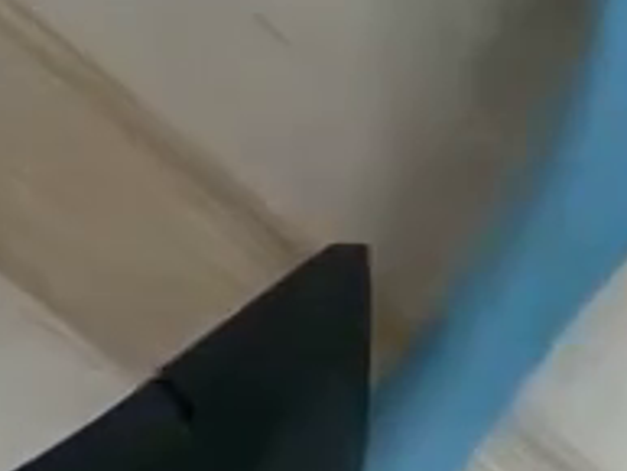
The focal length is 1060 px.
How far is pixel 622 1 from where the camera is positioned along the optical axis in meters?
0.088

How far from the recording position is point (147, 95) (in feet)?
0.345

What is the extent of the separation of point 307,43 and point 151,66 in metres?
0.015

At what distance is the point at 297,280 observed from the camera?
96 millimetres

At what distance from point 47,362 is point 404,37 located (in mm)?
50

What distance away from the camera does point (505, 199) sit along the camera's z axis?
0.109 metres

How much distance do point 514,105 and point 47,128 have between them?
0.152 feet

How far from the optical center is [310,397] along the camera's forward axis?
0.077 meters

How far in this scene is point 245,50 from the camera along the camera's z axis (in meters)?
0.103

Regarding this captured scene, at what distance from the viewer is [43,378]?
0.116 metres

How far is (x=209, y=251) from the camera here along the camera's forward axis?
0.365 ft

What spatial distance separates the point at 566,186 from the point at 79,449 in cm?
5.3

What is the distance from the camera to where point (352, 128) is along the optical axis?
10.6cm

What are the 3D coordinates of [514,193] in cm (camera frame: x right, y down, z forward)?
(2.1, -0.4, 10.9)

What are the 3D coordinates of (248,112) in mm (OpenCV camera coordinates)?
(-6, -12, 106)

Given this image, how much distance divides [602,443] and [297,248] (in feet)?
0.139

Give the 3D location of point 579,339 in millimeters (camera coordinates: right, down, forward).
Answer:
(29, 11, 115)
